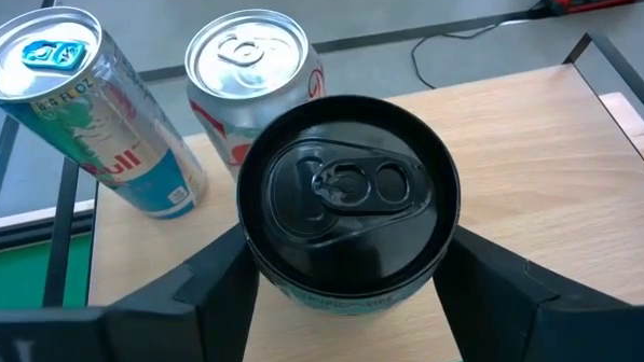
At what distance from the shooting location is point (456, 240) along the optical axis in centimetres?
8.7

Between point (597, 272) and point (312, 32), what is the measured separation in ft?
5.662

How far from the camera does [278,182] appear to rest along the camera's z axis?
9.1 centimetres

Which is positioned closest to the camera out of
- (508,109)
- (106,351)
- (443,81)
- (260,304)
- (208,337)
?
(106,351)

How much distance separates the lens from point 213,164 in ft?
0.878

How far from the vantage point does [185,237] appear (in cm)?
24.7

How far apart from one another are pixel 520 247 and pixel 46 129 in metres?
0.270

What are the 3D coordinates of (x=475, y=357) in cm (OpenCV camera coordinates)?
(3.5, 4.0, 8.0)

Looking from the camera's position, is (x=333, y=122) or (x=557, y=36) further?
(x=557, y=36)

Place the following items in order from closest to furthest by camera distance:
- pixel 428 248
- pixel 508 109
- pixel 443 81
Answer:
1. pixel 428 248
2. pixel 508 109
3. pixel 443 81

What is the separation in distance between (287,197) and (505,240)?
199 millimetres

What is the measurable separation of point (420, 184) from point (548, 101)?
257mm

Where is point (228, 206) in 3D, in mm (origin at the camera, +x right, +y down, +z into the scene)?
(-68, 18, 253)

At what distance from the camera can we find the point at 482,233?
0.237 meters

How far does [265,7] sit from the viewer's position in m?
1.838

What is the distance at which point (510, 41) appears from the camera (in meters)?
1.644

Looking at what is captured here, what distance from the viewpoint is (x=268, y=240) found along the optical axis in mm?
87

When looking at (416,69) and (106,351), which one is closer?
(106,351)

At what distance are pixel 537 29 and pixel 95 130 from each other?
6.653 ft

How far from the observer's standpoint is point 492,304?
0.236 feet

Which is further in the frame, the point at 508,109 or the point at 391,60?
the point at 391,60

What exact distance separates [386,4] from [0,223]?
1.872 metres

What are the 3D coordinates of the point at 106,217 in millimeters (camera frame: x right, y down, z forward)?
(-160, 27, 257)
